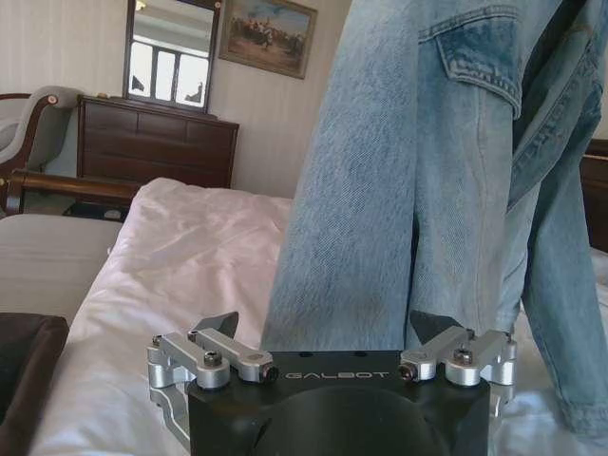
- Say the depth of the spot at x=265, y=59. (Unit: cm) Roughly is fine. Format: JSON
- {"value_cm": 335}
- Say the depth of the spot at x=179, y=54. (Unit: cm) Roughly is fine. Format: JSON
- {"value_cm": 316}
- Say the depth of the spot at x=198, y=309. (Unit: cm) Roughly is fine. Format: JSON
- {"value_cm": 68}
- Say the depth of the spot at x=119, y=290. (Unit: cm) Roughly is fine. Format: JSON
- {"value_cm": 68}
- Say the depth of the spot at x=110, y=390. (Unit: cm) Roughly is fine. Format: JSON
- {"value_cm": 43}
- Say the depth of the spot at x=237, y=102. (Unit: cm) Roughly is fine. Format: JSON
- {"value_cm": 343}
